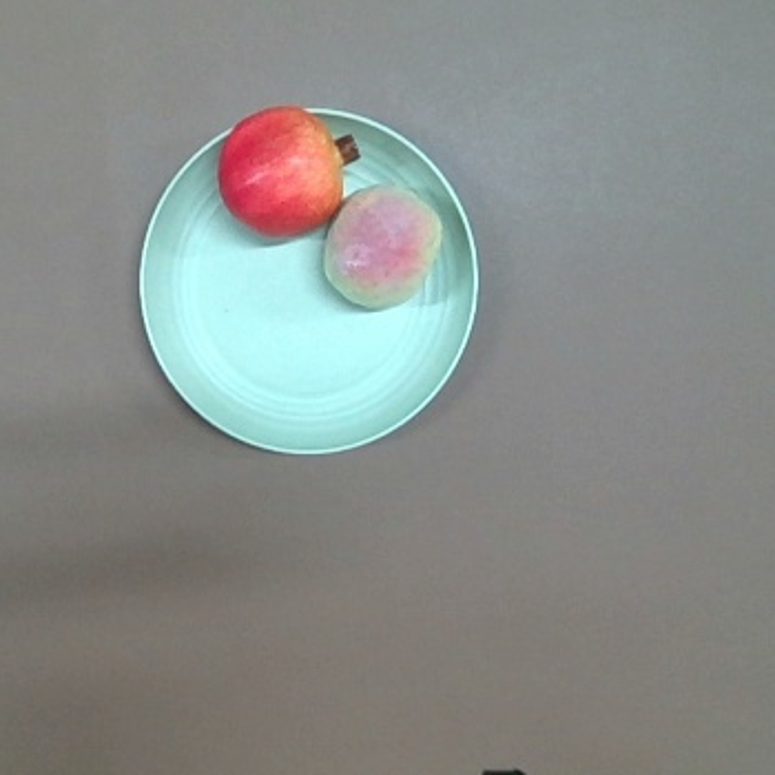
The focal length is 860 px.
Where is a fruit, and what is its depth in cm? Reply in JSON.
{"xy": [277, 167], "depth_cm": 50.8}
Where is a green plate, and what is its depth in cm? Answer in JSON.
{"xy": [293, 370], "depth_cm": 59.8}
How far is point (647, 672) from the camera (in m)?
0.648
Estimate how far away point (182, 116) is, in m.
0.567
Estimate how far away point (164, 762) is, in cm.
67.4
